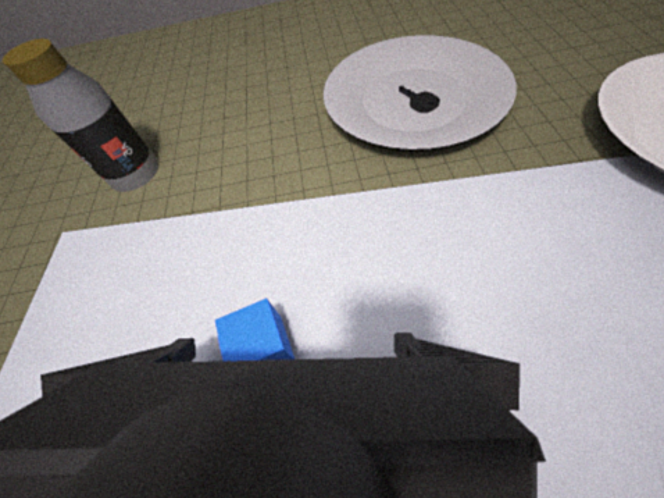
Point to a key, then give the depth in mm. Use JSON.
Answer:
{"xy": [421, 100], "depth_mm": 281}

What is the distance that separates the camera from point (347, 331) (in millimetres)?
190

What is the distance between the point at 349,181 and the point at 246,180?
87 millimetres

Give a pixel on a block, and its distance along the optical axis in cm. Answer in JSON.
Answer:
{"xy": [253, 334], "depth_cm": 16.4}

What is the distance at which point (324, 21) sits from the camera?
393 millimetres

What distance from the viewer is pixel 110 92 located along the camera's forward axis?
0.36 meters

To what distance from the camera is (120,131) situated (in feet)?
0.80

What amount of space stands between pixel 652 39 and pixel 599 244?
25.1 centimetres

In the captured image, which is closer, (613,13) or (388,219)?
(388,219)

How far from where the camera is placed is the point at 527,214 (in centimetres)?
21.8

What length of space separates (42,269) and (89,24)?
1.393 feet

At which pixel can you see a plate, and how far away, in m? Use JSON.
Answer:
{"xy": [420, 68], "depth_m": 0.312}

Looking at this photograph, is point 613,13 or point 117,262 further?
point 613,13

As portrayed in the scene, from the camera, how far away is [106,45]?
431 mm

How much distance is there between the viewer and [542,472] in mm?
146

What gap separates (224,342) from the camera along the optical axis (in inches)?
6.42

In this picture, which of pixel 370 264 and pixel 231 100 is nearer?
pixel 370 264

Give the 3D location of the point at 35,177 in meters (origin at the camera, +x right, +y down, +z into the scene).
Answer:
(-0.283, -0.068, 0.300)

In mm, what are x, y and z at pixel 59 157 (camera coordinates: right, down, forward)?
(-270, -90, 312)

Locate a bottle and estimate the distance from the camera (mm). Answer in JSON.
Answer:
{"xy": [82, 116], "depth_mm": 218}
